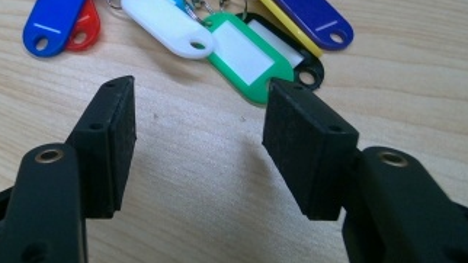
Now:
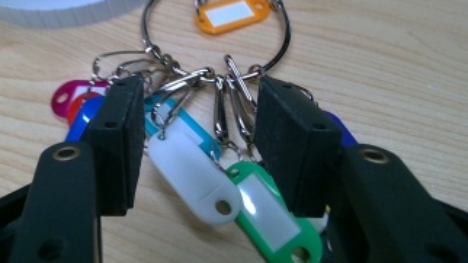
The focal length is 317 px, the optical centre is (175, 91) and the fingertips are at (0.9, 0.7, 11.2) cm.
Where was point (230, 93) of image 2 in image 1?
out of view
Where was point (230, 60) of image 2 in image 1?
out of view
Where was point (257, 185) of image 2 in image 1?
[231, 32]
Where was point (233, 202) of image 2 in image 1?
[207, 42]
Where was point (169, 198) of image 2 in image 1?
[144, 51]
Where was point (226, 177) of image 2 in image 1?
[200, 25]
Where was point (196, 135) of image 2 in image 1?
out of view
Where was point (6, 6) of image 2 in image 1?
out of view
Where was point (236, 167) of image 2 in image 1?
[210, 20]
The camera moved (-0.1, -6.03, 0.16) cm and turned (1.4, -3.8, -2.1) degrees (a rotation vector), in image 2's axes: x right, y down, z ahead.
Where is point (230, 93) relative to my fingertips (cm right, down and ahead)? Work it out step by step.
Match in image 1: out of view, so can't triangulate
Estimated depth ≈ 15.6 cm
Right of the camera = (x − centre x) × depth ÷ focal length = (230 − 175) × 15.6 ÷ 317 = 2.7 cm
Down from the camera = (y − centre y) × depth ÷ focal length = (93 − 91) × 15.6 ÷ 317 = 0.1 cm
From the fingertips = (right, down, depth) − fingertips = (2.7, 0.1, 15.6) − (0.9, 0.7, 11.2) = (1.8, -0.6, 4.4) cm
Between the fingers? no
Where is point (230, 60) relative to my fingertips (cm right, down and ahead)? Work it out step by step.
Match in image 1: out of view, so can't triangulate
Estimated depth ≈ 16.0 cm
Right of the camera = (x − centre x) × depth ÷ focal length = (230 − 175) × 16.0 ÷ 317 = 2.8 cm
Down from the camera = (y − centre y) × depth ÷ focal length = (60 − 91) × 16.0 ÷ 317 = -1.6 cm
From the fingertips = (right, down, depth) − fingertips = (2.8, -1.6, 16.0) − (0.9, 0.7, 11.2) = (1.9, -2.3, 4.8) cm
Between the fingers? no
